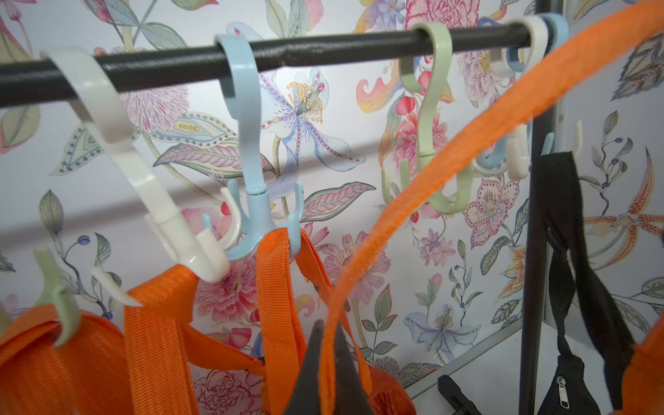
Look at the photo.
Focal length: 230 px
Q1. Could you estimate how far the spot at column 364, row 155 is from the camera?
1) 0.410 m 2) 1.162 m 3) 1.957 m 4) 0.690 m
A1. 1)

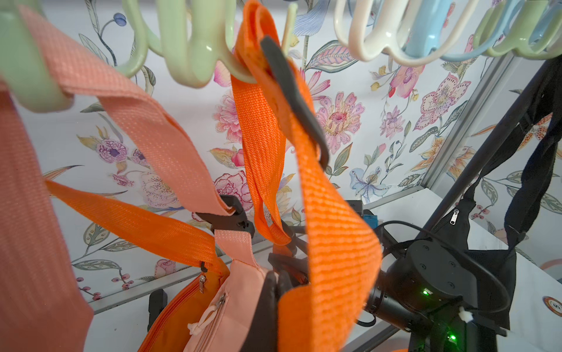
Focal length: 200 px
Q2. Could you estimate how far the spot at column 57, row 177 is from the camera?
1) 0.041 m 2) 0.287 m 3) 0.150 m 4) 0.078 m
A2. 2)

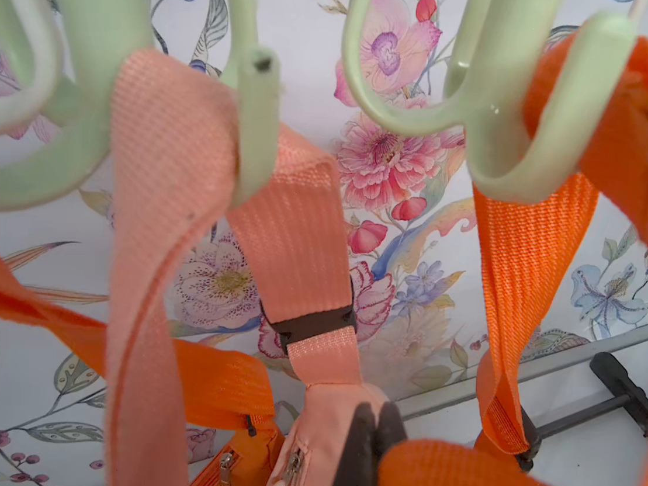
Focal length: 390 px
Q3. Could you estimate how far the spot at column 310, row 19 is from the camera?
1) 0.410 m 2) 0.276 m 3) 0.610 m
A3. 2)

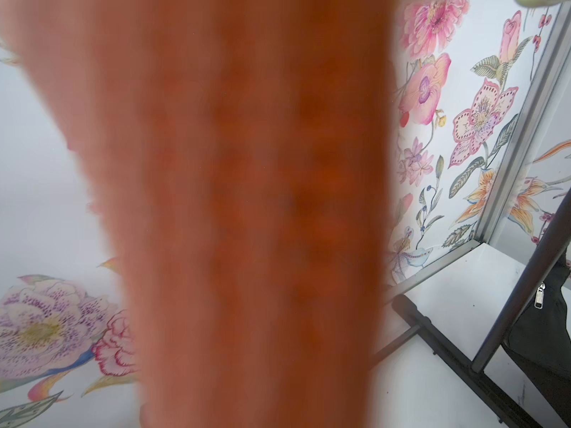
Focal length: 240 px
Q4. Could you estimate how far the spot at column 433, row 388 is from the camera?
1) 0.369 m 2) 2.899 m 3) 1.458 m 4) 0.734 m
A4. 1)

